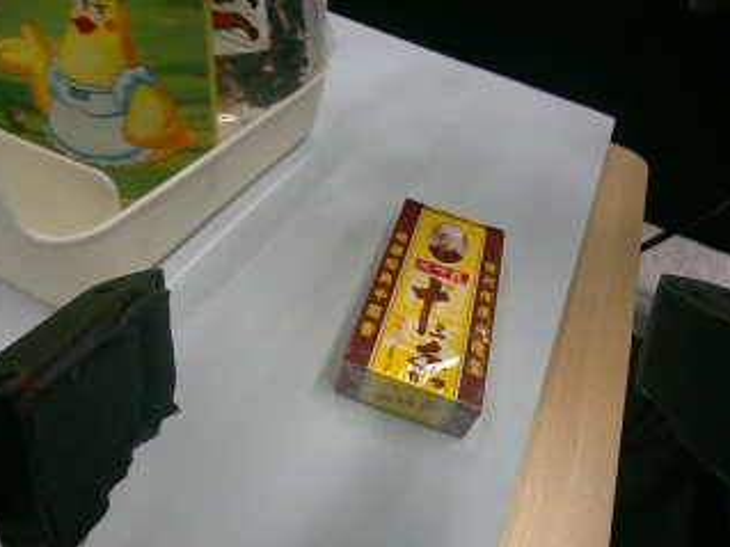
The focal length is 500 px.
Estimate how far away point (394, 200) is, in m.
0.319
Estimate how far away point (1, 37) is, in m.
0.186
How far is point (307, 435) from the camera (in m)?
0.198
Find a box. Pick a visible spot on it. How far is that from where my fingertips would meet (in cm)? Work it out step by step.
Where the fingertips would meet: at (401, 308), depth ≈ 11.4 cm
Box: at (417, 351), depth ≈ 20.7 cm
Ahead = object depth - fingertip depth = 20.7 - 11.4 = 9.3 cm
Right of the fingertips ≈ 1.4 cm
Down from the fingertips ≈ 2.4 cm
Total distance = √(ahead² + right² + down²) = √(9.3² + 1.4² + 2.4²) = 9.7 cm
